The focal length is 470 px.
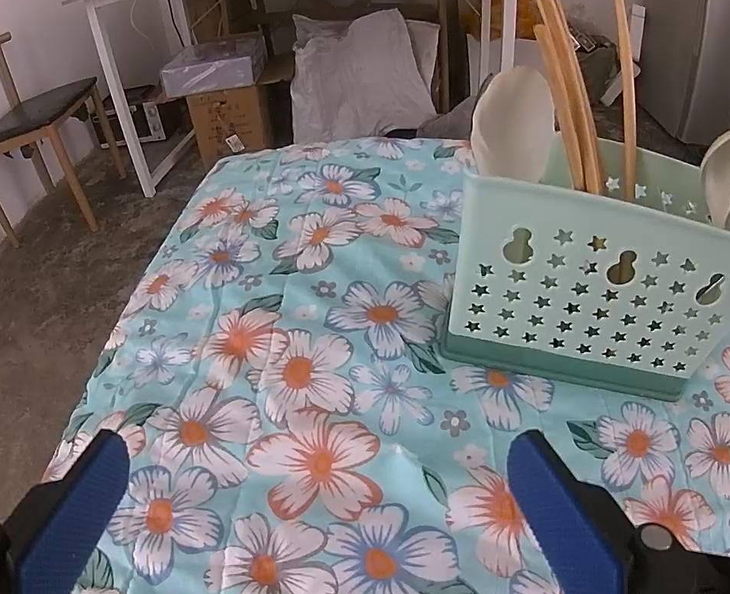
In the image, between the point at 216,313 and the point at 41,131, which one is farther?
the point at 41,131

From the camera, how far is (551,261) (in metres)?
0.238

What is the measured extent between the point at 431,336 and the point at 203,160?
1384 millimetres

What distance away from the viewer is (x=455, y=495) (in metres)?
0.232

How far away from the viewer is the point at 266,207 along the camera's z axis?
0.432m

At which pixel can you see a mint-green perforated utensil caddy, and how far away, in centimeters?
(603,284), 23.6 centimeters

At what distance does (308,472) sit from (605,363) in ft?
0.659

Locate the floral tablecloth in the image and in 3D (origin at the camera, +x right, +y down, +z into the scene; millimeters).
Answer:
(313, 482), at (-27, 102, 243)

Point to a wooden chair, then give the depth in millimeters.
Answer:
[23,131], 1043 millimeters

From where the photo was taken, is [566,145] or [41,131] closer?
[566,145]

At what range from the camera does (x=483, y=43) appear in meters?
1.473

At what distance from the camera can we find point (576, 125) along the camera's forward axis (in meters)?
0.184

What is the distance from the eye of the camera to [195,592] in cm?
19.6

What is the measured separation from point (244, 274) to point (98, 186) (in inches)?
61.22

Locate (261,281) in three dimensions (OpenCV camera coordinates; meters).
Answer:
(-0.078, -0.012, 0.351)

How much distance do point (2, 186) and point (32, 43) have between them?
602 millimetres

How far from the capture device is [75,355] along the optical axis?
966 mm

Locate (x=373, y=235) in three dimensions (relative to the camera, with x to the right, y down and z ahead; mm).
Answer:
(7, -49, 376)

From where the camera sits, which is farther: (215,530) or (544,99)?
(544,99)

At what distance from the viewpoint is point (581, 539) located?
0.072m
